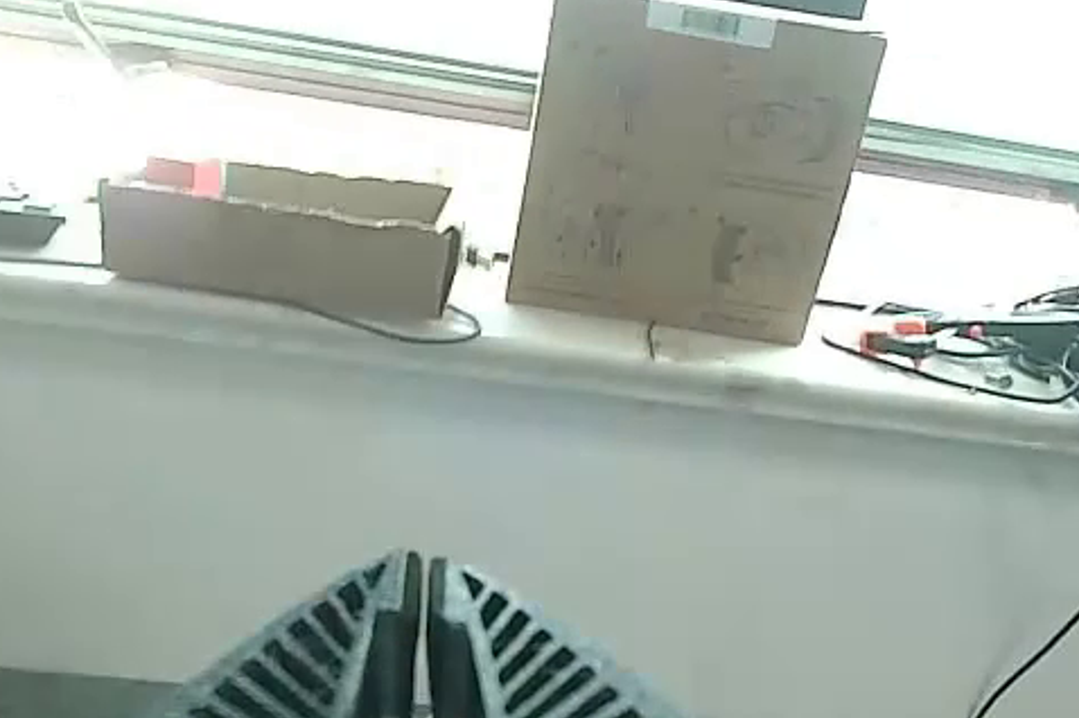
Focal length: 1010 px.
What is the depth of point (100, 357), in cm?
56.5
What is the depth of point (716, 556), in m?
0.624
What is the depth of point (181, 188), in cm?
50.3
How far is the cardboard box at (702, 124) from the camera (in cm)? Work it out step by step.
Real span ≈ 16.9 cm
Edge pixels: (671, 324), (722, 2)
Span in the image = √((722 - 671)² + (324 - 2)²) = 326 px
Distance from the camera = focal length · real span / span in the image = 1010 · 16.9 / 326 = 52.4 cm
